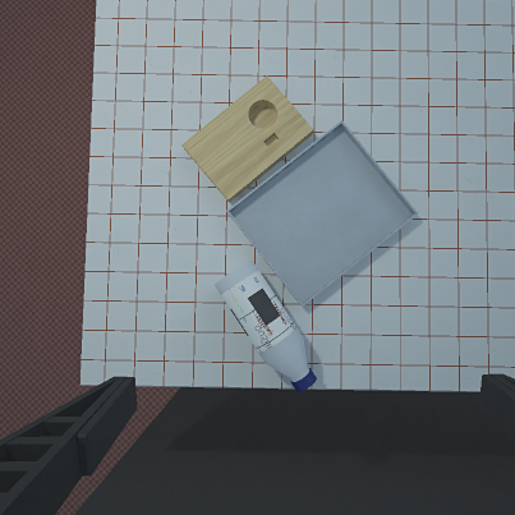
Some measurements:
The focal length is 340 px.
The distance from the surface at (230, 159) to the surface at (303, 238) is 14.2 cm.
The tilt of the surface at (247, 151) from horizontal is 0°.
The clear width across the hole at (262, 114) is 3.9 cm.
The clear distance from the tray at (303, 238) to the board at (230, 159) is 0.9 cm.
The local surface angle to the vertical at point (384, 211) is 90°.
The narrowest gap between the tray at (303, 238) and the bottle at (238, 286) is 1.6 cm.
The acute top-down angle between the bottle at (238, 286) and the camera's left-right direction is 57°.
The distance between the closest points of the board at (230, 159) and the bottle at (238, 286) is 8.7 cm.
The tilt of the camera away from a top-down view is 5°.
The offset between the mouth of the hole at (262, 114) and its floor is 1.4 cm.
